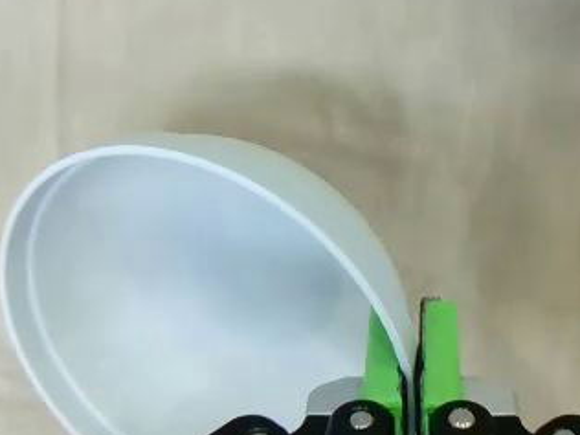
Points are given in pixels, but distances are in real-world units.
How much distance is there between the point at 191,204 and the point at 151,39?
6.8 centimetres

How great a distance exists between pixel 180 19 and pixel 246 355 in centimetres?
10.1

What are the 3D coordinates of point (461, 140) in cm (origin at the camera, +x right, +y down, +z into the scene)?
(4.8, -2.2, 18.2)

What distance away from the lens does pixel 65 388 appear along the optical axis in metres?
0.182

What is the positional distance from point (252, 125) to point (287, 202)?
0.265ft

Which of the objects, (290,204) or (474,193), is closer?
(290,204)

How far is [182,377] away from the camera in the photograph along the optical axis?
18.6 cm

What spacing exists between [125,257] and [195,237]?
2.1cm

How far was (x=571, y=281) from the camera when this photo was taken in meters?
0.184

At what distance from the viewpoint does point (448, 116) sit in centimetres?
18.2

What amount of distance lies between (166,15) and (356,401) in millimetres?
136

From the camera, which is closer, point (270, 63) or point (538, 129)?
point (538, 129)

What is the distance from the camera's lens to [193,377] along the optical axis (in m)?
0.186

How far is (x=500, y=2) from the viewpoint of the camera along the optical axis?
0.165 metres

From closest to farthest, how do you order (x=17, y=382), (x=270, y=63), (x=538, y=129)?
(x=538, y=129) → (x=270, y=63) → (x=17, y=382)

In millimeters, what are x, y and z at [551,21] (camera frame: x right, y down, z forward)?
(68, -52, 161)

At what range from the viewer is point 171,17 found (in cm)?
19.7

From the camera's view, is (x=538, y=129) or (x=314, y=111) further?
(x=314, y=111)

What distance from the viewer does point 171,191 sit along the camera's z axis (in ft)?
0.527

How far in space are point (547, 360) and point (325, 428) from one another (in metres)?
0.116

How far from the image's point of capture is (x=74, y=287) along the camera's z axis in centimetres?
17.6

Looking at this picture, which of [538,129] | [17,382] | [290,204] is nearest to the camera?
[290,204]

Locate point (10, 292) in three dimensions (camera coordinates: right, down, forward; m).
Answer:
(-0.076, 0.021, 0.169)
